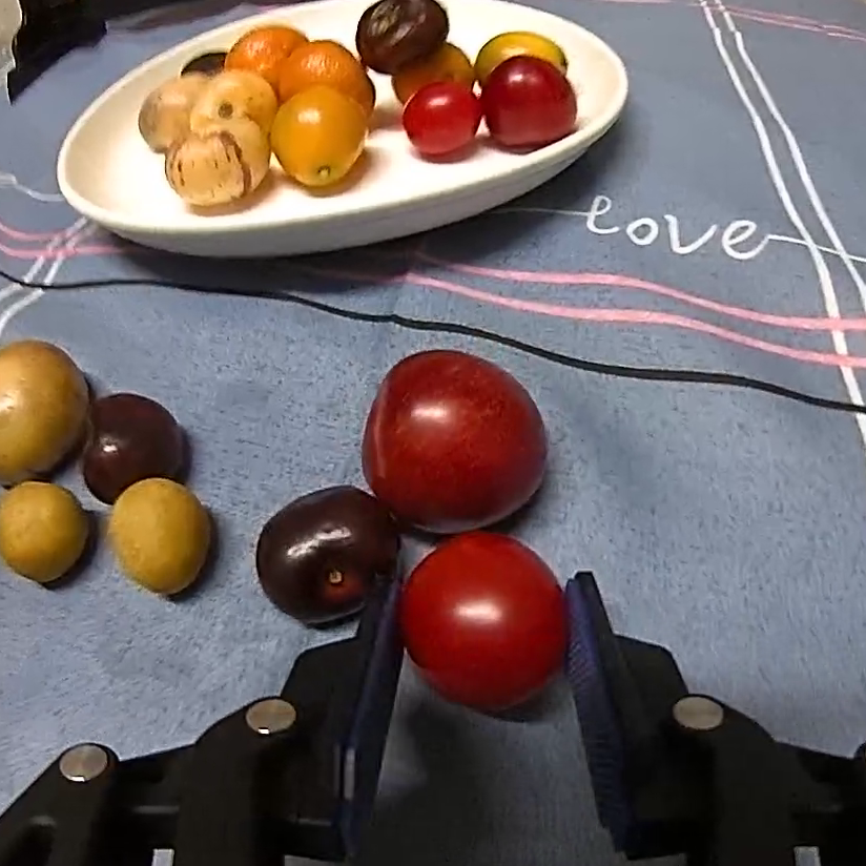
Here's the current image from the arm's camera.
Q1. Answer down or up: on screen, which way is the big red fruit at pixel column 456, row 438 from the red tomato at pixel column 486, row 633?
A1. Up.

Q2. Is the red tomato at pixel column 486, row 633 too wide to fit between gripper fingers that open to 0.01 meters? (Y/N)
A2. Y.

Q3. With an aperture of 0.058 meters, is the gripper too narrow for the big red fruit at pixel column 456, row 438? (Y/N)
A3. N.

